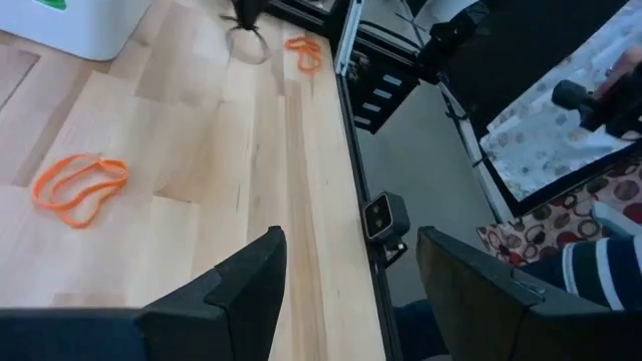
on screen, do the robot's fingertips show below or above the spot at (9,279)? In the 2D image, the robot's fingertips are above the spot at (9,279).
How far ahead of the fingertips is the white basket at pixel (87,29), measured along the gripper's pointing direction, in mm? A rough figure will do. Still 260 mm.
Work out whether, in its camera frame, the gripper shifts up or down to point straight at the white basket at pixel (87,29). Up, in the image.
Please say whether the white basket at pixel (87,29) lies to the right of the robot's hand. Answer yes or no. No
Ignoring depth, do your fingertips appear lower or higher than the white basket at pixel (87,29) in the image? The fingertips are lower in the image.
